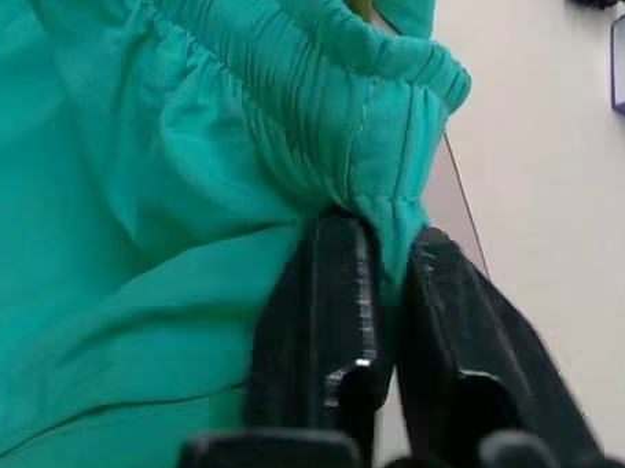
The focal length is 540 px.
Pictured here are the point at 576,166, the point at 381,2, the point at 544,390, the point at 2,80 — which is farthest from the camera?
the point at 576,166

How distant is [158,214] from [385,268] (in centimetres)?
5.7

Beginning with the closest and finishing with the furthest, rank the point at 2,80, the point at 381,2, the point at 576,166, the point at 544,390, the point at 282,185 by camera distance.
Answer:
1. the point at 544,390
2. the point at 282,185
3. the point at 2,80
4. the point at 381,2
5. the point at 576,166

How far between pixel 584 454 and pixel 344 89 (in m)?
0.059

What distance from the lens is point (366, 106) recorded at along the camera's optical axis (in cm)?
8.2

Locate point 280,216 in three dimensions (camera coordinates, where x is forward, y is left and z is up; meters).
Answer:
(0.099, 0.005, 0.003)

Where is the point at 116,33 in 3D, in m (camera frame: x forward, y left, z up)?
(0.114, 0.042, 0.043)

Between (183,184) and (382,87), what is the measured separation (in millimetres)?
44

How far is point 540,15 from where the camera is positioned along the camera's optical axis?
0.404 metres

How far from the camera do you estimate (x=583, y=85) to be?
415 millimetres

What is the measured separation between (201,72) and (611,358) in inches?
14.79

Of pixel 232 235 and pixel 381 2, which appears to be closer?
pixel 232 235

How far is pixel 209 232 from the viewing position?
10.7 centimetres

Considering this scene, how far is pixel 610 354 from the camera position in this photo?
1.231 feet

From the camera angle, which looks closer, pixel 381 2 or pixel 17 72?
pixel 17 72

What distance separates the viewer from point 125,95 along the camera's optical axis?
0.118 meters

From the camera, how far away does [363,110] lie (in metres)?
0.082

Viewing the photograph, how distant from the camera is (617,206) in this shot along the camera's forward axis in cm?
40.9

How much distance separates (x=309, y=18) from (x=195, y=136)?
0.106ft

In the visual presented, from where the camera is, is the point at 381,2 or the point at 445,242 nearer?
the point at 445,242

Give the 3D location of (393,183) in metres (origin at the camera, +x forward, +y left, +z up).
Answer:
(0.081, -0.012, 0.008)

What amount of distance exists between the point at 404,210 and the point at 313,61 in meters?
0.030

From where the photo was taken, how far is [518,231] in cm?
35.2
